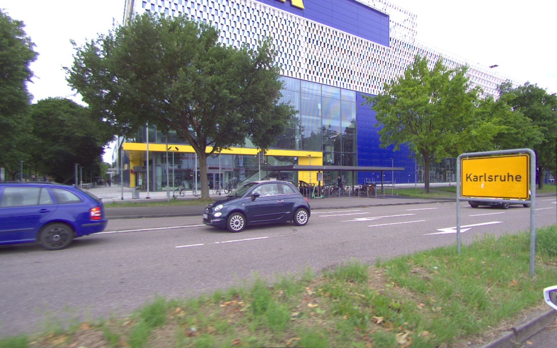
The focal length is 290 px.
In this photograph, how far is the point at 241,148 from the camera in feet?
120

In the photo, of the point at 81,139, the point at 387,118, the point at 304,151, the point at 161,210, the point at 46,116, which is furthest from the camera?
the point at 46,116

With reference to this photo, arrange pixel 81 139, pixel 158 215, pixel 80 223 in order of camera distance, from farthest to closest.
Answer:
1. pixel 81 139
2. pixel 158 215
3. pixel 80 223

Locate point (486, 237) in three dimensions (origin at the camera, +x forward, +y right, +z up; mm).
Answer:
(5850, 4223, -1211)

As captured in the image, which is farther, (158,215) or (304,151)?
(304,151)

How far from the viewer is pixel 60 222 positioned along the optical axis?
6100mm

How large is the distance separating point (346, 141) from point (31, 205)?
58.9 metres

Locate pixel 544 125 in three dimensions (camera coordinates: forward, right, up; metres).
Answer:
(38.07, 35.14, 6.49)

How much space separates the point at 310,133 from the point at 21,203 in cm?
5547

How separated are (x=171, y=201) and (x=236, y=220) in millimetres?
9525

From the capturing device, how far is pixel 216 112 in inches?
702

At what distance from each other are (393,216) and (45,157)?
7657 centimetres

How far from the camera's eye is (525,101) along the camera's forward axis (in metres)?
41.0

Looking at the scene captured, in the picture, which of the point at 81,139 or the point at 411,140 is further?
the point at 81,139

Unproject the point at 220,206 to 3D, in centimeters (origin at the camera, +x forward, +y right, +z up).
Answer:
(828, -174, -83)

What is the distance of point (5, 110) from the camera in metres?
30.2

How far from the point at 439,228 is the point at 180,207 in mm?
11372

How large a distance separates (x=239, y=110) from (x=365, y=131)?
37.0m

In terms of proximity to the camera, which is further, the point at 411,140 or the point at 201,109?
the point at 411,140

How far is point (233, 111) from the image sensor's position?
15.1 m

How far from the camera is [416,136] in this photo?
2728 cm

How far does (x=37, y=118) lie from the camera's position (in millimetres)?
63088

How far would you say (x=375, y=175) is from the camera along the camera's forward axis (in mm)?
50247
